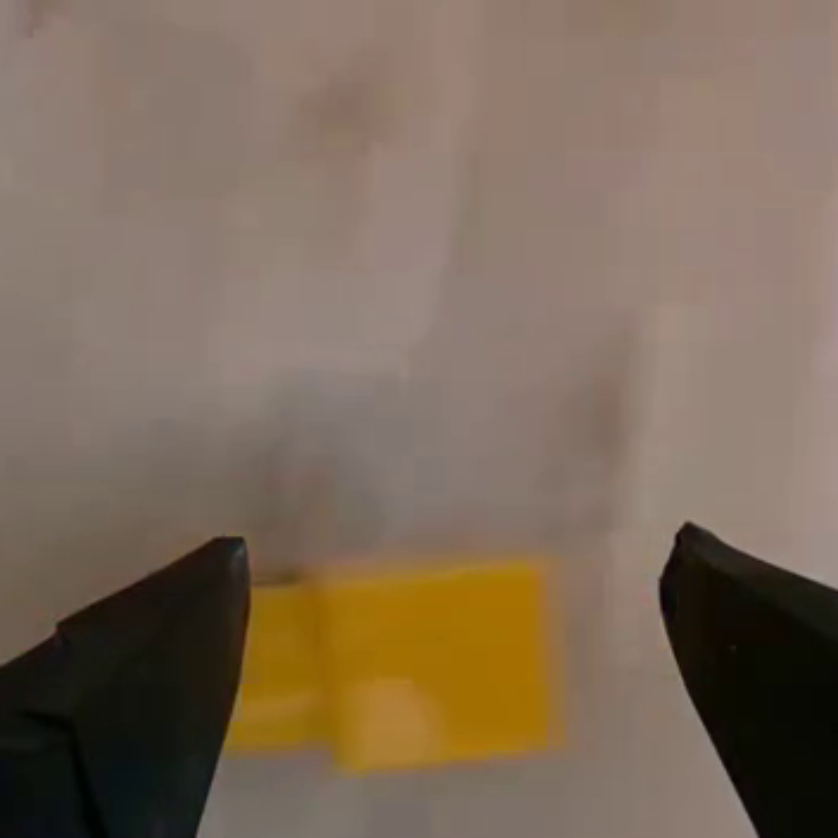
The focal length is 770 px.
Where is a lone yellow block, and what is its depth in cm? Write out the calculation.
Position in the image: (402, 665)
Opposite edges: (382, 567), (394, 767)
Size in the image = √((394 − 382)² + (767 − 567)²) = 200 px
Physical size ≈ 3.0 cm
Distance = focal length × physical size ÷ size in the image = 770 × 3.0 ÷ 200 = 11.6 cm
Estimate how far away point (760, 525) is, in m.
0.17
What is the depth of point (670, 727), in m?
0.16
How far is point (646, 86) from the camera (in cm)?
17.0
